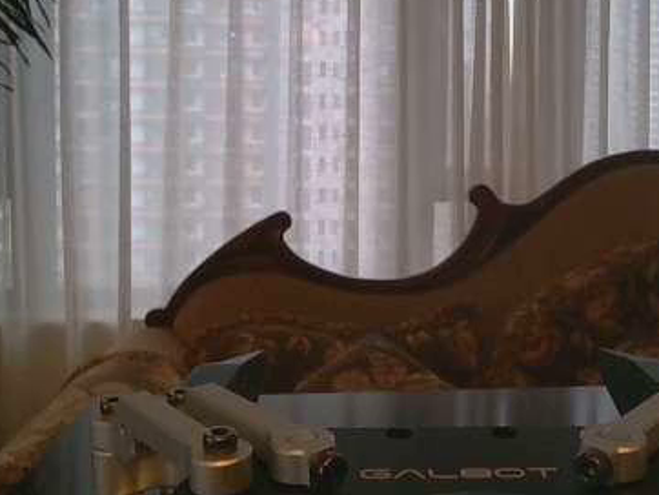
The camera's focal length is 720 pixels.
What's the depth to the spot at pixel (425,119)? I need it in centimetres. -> 249.3 centimetres
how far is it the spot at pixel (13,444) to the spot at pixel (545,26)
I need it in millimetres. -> 2139 millimetres
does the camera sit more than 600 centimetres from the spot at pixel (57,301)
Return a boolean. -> false
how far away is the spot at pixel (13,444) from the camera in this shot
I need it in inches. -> 48.1 inches
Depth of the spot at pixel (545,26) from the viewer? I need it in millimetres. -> 2508 millimetres
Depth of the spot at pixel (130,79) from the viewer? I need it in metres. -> 2.424 metres
